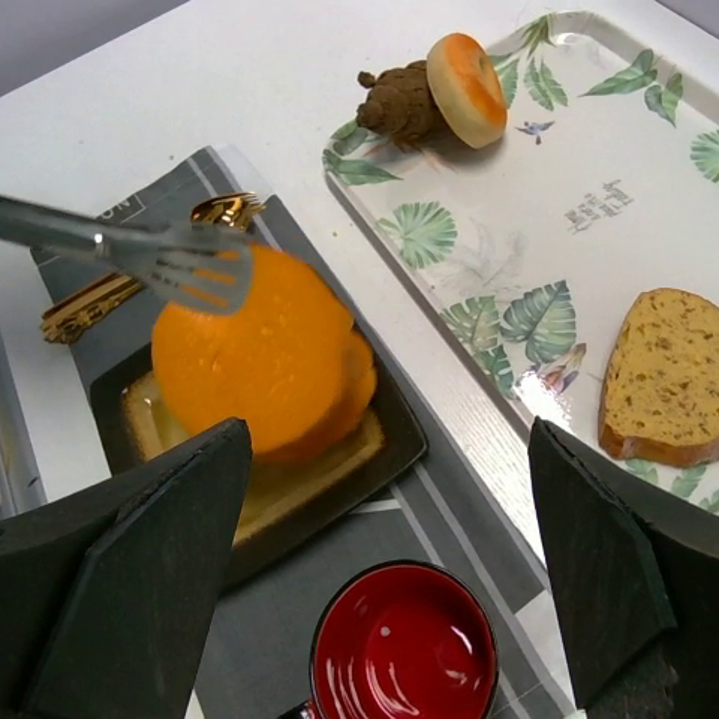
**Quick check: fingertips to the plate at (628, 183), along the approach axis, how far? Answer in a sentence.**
Moving straight along its axis, the tool tip reaches the level of the plate at (628, 183) after 33.4 centimeters.

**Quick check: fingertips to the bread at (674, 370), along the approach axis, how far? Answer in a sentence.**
Moving straight along its axis, the tool tip reaches the level of the bread at (674, 370) after 15.2 centimeters.

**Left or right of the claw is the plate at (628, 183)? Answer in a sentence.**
The side of the gripper that the plate at (628, 183) is on is the right.

